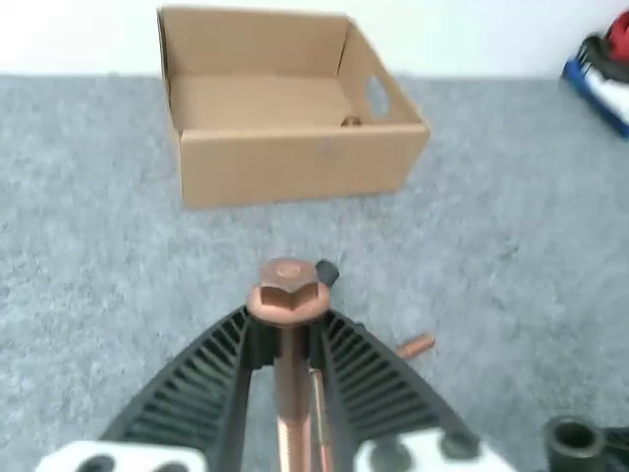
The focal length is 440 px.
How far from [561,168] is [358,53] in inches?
9.65

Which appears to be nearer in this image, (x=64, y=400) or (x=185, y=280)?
(x=64, y=400)

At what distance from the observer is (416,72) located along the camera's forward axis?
55.1cm

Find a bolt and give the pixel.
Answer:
(287, 289)

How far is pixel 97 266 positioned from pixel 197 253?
0.207 ft

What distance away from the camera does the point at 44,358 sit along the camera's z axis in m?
0.246

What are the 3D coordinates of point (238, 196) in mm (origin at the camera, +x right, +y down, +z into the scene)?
(-58, -31, 340)

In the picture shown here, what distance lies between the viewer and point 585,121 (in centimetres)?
55.0

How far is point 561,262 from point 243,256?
0.877 feet

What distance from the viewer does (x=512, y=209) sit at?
1.347 feet

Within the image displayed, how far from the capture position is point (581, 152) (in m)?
0.499

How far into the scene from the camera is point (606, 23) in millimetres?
573

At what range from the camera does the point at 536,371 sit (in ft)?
0.995

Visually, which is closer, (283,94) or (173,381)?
(173,381)

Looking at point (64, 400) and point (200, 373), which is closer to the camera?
point (200, 373)

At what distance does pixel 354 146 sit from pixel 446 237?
112 mm

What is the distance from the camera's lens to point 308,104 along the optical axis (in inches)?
18.02

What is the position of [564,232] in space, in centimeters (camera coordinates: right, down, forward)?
(22.8, -0.3, 40.4)
